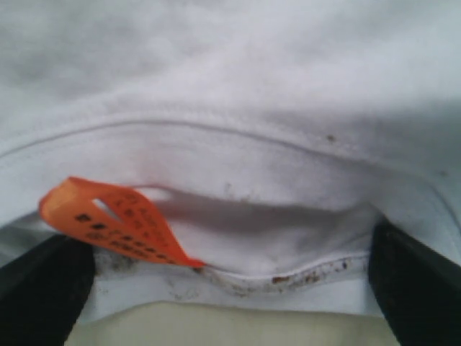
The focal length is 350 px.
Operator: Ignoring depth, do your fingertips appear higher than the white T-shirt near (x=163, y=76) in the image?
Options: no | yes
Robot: no
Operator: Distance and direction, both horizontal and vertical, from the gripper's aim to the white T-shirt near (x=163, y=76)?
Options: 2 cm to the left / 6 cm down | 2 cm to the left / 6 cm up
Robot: 2 cm to the left / 6 cm up
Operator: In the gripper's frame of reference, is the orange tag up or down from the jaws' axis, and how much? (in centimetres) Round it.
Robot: 2 cm up
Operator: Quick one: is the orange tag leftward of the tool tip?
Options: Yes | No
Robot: Yes
